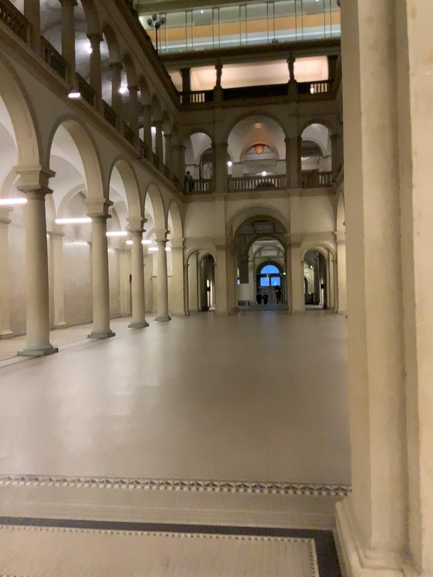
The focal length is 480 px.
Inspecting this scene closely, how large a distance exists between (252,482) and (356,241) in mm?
2337

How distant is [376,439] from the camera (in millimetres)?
2324

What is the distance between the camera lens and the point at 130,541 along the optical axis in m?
2.99

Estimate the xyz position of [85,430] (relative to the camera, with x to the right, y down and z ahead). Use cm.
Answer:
(-135, 155, 500)

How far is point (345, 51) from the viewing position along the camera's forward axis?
265 cm

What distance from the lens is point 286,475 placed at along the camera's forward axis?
156 inches

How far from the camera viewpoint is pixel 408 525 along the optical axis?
2.19 metres

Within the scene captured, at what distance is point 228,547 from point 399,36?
9.49 feet

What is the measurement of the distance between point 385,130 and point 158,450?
11.6ft

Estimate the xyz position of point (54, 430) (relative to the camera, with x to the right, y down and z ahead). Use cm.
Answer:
(-167, 154, 497)

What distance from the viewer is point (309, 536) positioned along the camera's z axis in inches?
118

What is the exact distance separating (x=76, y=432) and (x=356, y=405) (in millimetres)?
3405

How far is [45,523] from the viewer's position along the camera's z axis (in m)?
3.25

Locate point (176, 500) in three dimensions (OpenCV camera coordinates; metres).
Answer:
(-0.29, 1.62, 3.56)

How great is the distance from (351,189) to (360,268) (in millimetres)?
399

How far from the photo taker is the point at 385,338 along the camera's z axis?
2318 mm

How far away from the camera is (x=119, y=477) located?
4.00m
